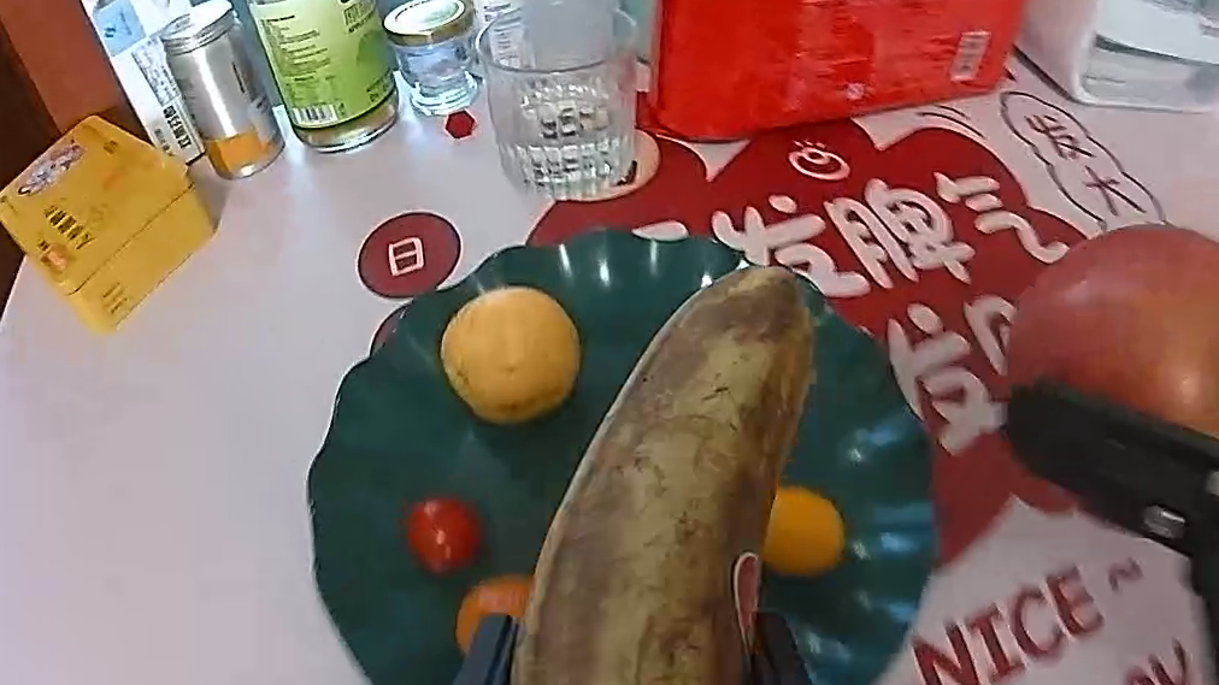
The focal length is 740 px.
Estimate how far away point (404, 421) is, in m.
0.298
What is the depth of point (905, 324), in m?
0.343
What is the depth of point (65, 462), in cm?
31.1
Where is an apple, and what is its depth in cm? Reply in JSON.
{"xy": [1155, 332], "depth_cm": 10.0}
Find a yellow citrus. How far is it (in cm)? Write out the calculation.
Pixel: (507, 356)
Opposite edges: (451, 388), (572, 321)
Size in the image = sqrt((572 - 451)^2 + (388 - 321)^2) = 138 px
Actual size ≈ 5.4 cm
Distance = focal length * actual size / size in the image = 740 * 5.4 / 138 = 29.0 cm
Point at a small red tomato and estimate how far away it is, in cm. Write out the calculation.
Pixel: (441, 533)
Opposite edges: (405, 536), (482, 536)
Size in the image = 482 - 405 = 77 px
Actual size ≈ 2.9 cm
Distance = focal length * actual size / size in the image = 740 * 2.9 / 77 = 27.9 cm
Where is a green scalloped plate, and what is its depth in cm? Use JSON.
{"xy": [372, 453], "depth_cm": 28.8}
